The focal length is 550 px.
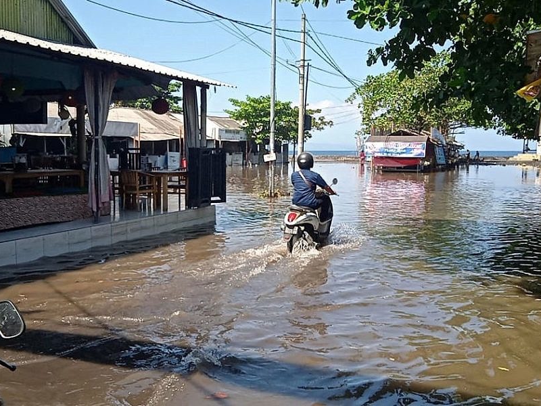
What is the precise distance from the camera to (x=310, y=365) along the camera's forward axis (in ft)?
15.3

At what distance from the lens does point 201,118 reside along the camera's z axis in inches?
479

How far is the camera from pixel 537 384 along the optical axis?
14.1 ft

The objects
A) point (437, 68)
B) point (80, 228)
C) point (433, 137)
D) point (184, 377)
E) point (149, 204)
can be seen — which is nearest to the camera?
point (184, 377)

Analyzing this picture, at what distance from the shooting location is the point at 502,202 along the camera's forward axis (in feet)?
58.1

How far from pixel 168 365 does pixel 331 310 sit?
7.33 feet

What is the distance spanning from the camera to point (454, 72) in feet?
23.4

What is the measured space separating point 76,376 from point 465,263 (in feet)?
20.8

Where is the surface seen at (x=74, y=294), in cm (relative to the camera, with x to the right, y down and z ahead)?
(-234, 109, 658)

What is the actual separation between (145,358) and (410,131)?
36.6m

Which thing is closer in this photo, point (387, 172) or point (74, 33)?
point (74, 33)

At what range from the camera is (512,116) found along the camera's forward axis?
27.3 ft

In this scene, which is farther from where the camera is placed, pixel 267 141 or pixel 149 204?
pixel 267 141

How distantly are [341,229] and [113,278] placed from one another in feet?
19.2

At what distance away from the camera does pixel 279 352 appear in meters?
4.93

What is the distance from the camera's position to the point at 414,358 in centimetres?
483

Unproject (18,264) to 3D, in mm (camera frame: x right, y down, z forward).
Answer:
(-3648, 886, 7980)

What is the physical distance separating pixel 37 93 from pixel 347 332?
10358mm

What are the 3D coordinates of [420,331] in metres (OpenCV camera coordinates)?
(1.50, 1.28, 5.53)

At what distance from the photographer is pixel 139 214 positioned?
36.4 feet

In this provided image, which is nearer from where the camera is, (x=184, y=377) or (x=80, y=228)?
(x=184, y=377)

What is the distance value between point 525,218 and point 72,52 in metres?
11.3

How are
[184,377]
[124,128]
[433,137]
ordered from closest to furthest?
[184,377], [124,128], [433,137]
